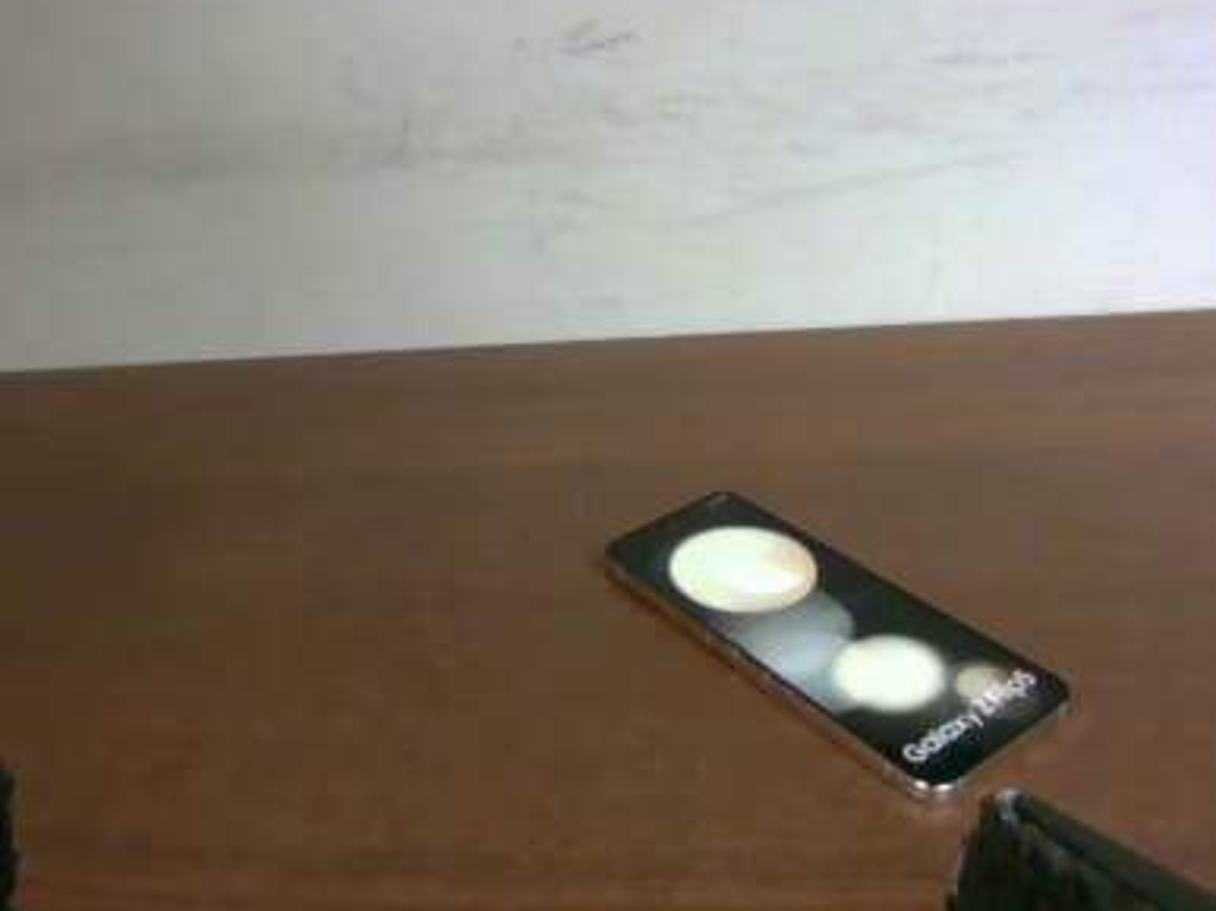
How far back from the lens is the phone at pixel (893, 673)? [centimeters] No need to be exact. The phone at pixel (893, 673) is at a depth of 34 cm.
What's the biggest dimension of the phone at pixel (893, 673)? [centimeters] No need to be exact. In real life, the phone at pixel (893, 673) is about 16 cm long.
